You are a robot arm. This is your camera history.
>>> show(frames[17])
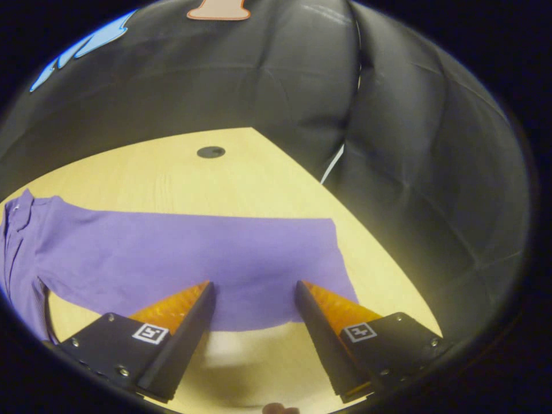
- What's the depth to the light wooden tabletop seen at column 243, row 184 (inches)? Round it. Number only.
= 10
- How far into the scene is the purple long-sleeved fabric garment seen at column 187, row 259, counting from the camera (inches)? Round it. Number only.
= 6
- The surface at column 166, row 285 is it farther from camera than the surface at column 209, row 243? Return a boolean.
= False
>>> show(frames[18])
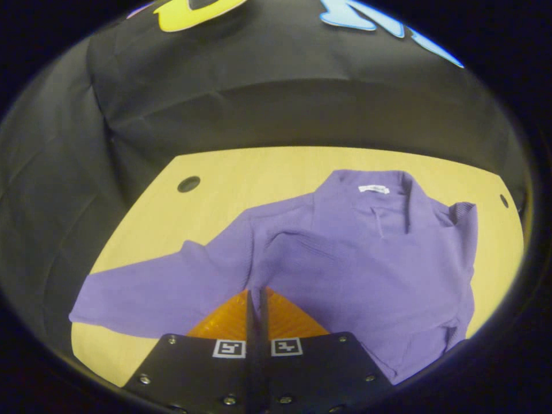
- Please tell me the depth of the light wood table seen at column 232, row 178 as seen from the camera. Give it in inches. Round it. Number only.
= 14
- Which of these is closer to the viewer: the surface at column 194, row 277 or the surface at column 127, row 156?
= surface at column 194, row 277
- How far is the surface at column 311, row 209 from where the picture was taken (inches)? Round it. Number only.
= 10
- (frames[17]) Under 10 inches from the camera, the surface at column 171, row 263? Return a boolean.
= True
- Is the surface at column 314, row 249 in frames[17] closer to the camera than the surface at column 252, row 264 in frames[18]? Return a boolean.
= True
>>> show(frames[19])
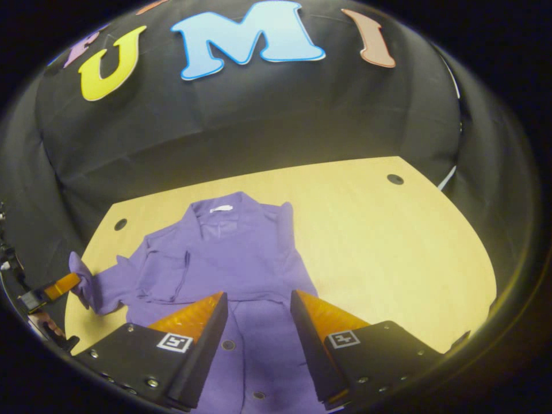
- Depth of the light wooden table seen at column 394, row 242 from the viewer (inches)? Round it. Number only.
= 12
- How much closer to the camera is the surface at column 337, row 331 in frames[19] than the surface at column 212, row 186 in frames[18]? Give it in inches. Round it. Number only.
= 11
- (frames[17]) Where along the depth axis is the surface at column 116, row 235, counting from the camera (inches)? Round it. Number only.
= 6
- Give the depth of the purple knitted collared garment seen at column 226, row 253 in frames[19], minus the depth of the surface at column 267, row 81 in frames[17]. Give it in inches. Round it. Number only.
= -2
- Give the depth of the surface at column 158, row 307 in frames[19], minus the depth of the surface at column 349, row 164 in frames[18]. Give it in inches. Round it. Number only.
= -5
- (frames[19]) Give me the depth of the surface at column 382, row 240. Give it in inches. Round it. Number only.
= 13
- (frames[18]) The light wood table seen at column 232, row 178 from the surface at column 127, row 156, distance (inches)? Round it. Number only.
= 22
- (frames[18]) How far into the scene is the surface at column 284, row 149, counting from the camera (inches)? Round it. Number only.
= 17
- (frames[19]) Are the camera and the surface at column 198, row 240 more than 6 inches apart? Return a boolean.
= True
